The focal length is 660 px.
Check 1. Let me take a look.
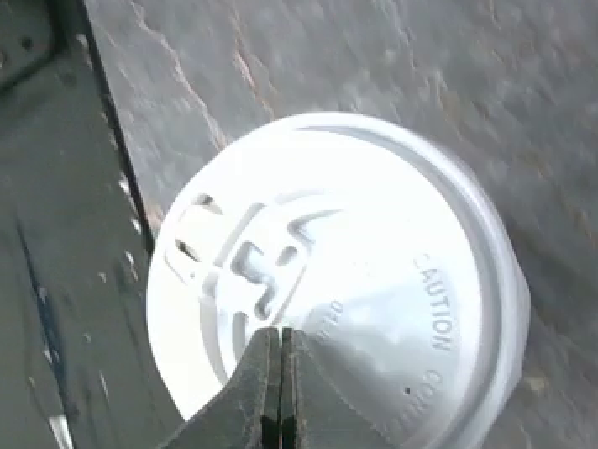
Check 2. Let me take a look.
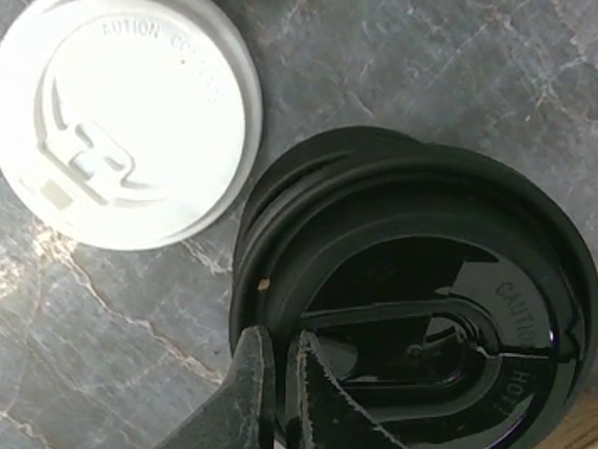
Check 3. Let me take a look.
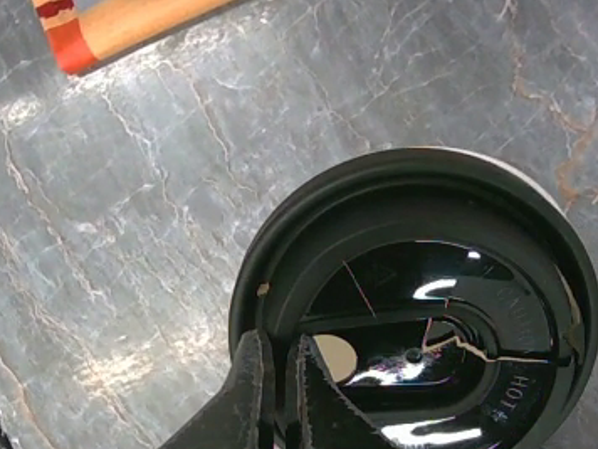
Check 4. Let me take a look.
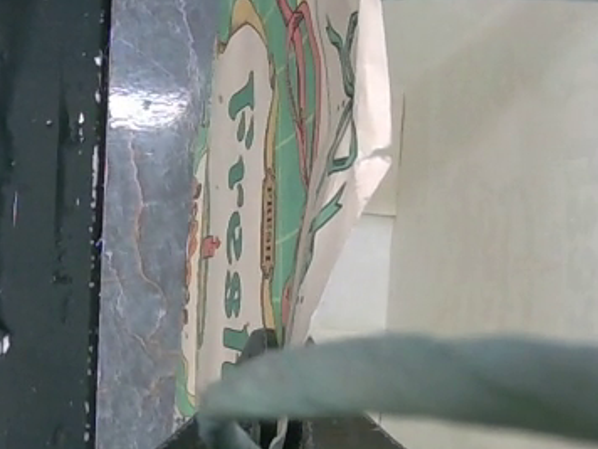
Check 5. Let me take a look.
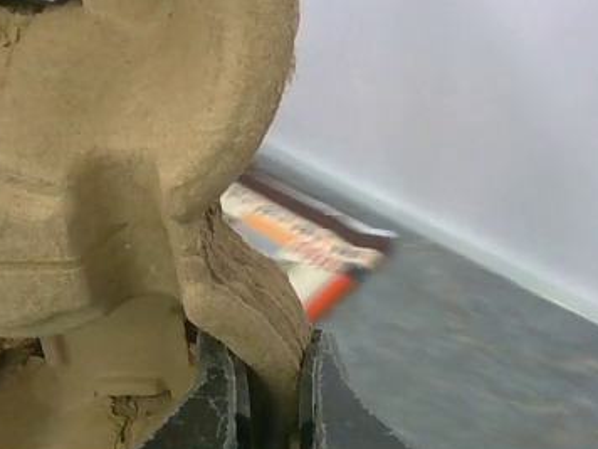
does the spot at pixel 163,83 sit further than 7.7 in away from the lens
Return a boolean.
False
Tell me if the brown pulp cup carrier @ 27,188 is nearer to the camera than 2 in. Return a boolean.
False
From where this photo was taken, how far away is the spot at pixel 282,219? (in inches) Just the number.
35.0
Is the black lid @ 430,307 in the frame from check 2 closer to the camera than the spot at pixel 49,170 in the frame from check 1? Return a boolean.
True
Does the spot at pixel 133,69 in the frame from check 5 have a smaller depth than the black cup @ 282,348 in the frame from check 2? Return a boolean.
True
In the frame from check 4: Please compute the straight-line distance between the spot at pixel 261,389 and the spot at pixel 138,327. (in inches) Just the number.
9.6
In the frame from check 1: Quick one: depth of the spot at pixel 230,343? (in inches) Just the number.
5.8
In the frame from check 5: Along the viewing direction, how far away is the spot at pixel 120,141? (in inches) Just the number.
4.0
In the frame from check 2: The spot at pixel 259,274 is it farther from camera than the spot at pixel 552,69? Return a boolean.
False
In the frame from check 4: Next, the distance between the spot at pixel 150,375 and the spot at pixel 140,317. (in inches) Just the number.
1.2
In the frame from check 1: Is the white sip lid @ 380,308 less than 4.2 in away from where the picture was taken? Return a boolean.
False
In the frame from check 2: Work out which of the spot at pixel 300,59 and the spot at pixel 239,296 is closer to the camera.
spot at pixel 239,296
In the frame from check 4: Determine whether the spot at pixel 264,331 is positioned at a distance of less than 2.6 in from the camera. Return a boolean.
False
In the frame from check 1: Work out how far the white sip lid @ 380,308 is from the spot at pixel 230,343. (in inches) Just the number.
1.4
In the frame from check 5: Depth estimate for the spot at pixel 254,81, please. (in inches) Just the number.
3.6
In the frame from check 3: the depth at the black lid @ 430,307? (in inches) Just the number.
5.7
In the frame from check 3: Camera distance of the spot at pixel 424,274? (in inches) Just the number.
5.7
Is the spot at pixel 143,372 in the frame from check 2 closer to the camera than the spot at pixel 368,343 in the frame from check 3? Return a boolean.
False
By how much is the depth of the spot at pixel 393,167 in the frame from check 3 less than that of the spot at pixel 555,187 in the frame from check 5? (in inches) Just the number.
20.7
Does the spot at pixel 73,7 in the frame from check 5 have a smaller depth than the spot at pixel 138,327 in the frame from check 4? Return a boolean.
True
